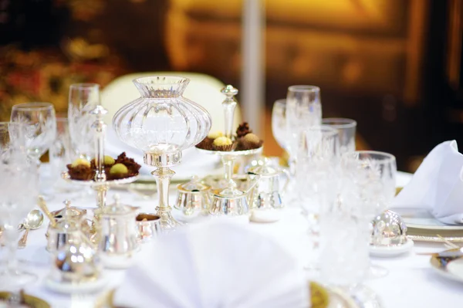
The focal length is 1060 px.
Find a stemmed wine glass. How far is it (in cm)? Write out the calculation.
Location: (367, 189)
Endpoints: (366, 150), (373, 275)
Apparent span = √((373 - 366)² + (275 - 150)²) = 125 px
Real span ≈ 20.1 cm
Depth = focal length × real span / apparent span = 1060 × 20.1 / 125 = 170.4 cm
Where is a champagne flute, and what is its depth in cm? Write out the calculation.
Location: (301, 115)
Endpoints: (293, 162), (308, 86)
Apparent span = √((308 - 293)² + (162 - 86)²) = 77 px
Real span ≈ 16.7 cm
Depth = focal length × real span / apparent span = 1060 × 16.7 / 77 = 229.9 cm
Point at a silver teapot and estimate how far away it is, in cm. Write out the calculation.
Location: (117, 234)
Endpoints: (116, 195), (117, 267)
Apparent span = √((117 - 116)² + (267 - 195)²) = 72 px
Real span ≈ 11.8 cm
Depth = focal length × real span / apparent span = 1060 × 11.8 / 72 = 173.7 cm
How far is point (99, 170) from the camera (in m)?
1.887
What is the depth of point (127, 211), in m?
1.741
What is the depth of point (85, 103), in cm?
224.8
